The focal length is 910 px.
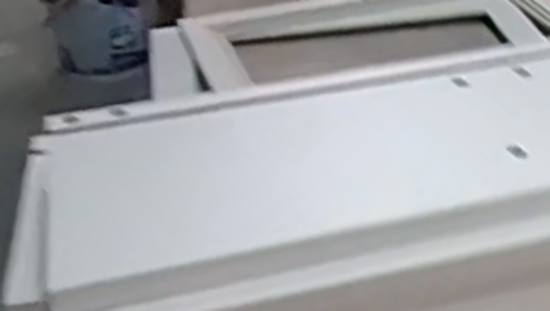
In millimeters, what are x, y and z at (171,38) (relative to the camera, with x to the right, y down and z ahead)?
(-109, -127, 1004)

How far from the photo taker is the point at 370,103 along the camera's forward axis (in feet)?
1.361

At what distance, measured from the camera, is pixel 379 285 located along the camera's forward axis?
1.133 feet

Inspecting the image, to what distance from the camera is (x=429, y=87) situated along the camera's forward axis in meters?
0.421

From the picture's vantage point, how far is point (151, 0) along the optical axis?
2571mm

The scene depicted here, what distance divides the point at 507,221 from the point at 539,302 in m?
0.048

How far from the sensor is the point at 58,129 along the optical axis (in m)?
0.413

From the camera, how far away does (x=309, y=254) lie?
13.44 inches

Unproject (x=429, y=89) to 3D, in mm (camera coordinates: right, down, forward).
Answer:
(72, -31, 420)

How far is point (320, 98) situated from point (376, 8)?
645mm

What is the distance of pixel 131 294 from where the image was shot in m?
0.332

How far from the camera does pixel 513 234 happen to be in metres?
0.343

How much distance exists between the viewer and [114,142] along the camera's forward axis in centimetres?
41.5

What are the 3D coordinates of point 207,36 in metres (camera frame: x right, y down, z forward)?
(-0.073, -0.131, 1.018)
